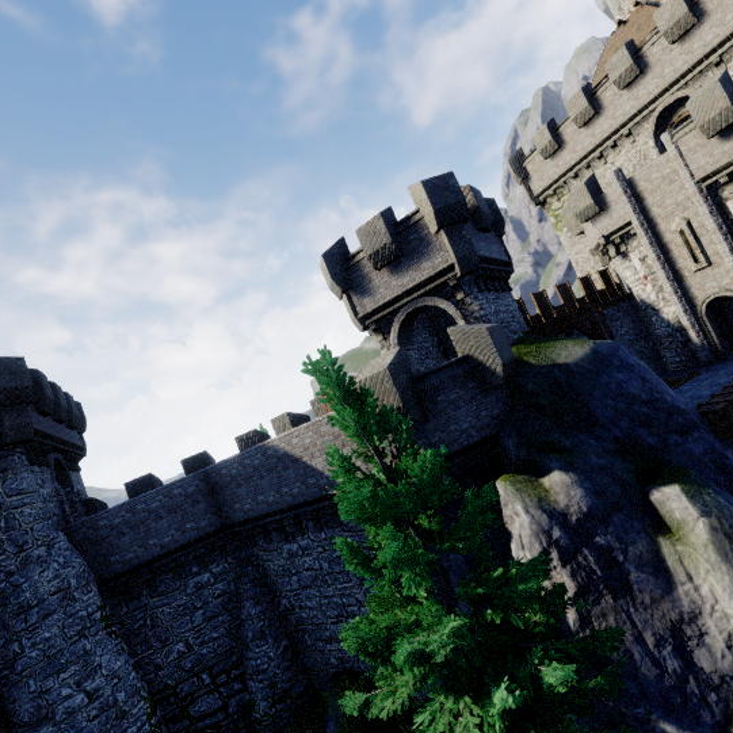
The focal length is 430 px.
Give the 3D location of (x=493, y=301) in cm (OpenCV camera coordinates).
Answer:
(518, -265, 1726)

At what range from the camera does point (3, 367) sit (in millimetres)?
16243

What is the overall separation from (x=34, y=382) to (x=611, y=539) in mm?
21660

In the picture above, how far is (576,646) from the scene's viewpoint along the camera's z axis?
7.61 meters

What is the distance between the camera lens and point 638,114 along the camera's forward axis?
24.2 metres

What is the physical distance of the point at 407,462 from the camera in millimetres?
8371

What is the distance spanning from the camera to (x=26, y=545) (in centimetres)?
1583

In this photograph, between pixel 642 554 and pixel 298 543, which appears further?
pixel 298 543

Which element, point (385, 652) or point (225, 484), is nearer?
point (385, 652)

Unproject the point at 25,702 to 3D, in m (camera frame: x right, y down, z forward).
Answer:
(-10.84, 10.68, 14.47)

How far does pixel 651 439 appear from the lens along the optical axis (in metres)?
12.6

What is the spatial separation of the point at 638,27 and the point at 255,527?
141 ft

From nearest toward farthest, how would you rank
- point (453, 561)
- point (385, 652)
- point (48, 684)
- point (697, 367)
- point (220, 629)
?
point (385, 652) < point (453, 561) < point (48, 684) < point (220, 629) < point (697, 367)

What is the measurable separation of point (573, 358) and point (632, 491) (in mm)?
4652

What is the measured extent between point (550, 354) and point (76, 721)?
19.6 m

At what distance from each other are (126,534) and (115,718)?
237 inches

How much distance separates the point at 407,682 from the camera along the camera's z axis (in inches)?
328

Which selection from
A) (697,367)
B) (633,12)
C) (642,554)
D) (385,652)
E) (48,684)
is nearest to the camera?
(385,652)

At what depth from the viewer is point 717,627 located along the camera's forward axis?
9428 mm

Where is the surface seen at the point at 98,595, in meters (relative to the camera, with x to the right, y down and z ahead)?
(-9.89, 8.45, 16.63)

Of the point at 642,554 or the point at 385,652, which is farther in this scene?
the point at 642,554

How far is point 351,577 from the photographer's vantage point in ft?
52.2

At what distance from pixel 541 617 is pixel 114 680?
49.6ft
